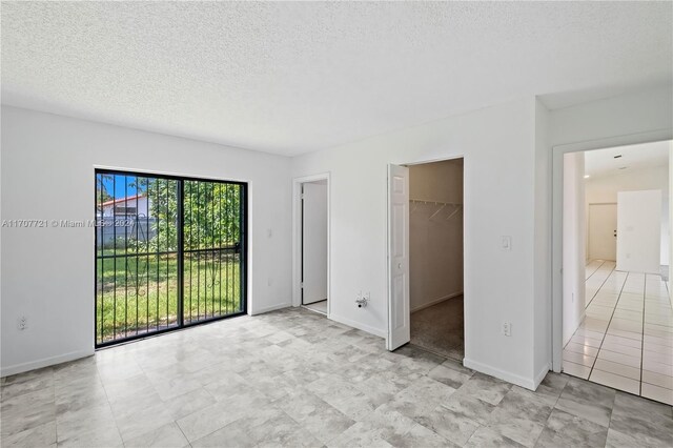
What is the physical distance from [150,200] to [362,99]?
301 centimetres

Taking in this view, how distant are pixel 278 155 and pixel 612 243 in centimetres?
1146

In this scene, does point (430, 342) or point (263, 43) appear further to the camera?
point (430, 342)

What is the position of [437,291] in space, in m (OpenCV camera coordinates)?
(1.77, 1.19, 5.34)

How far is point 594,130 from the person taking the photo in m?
2.75

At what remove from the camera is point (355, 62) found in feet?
6.91

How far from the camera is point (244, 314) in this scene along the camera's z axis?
4.76m

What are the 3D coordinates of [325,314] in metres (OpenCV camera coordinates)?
(-0.17, 1.42, 4.75)

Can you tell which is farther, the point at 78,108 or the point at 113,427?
the point at 78,108

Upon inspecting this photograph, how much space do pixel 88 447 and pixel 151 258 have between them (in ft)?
7.73

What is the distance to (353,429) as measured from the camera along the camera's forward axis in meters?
2.13

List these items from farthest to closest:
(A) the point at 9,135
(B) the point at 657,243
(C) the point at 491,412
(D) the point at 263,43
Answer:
(B) the point at 657,243 > (A) the point at 9,135 > (C) the point at 491,412 > (D) the point at 263,43

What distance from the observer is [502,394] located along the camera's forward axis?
99.7 inches

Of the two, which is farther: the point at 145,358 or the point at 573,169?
the point at 573,169

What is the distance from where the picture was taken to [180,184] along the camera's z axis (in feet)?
13.7

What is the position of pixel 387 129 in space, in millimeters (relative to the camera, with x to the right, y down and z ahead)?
(618, -1140, 3697)

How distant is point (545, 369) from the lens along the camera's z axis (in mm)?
2875

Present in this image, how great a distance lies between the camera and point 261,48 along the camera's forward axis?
1.93 metres

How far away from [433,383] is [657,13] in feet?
9.44

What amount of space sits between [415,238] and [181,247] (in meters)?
3.47

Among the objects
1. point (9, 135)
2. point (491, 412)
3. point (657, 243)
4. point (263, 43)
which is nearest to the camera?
point (263, 43)

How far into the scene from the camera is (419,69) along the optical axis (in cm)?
221

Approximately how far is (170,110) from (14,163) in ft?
5.06
